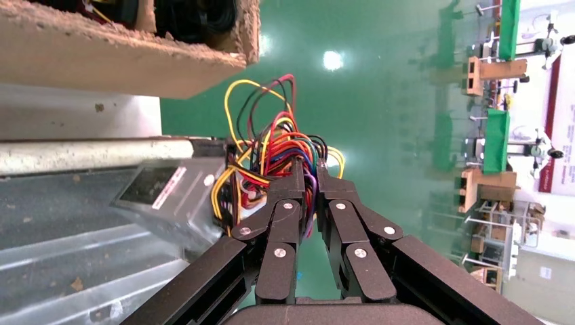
<question>Determine whether the point at x=538, y=141 is located at a distance greater than 30 ft from the camera. Write 1 for yes and 0 for no.</question>
<answer>0</answer>
<question>Say the depth of the rail seen at x=88, y=156. Answer in feet.</question>
<answer>Its depth is about 1.0 ft.</answer>
<question>Tell me how far into the scene the point at x=540, y=148 sits, measured from the camera. Answer in feet.</question>
<answer>Its depth is about 15.7 ft.</answer>
<question>Which one's nearer, the point at x=51, y=70 or the point at x=460, y=210?</question>
<answer>I'd say the point at x=51, y=70.</answer>
<question>Say which is more distant from the camera: the point at x=222, y=33 or the point at x=544, y=292.</question>
<answer>The point at x=544, y=292.</answer>
<question>Give me the range from the camera to the point at x=530, y=31. Answer in feet.</question>
<answer>15.7 ft, roughly.</answer>
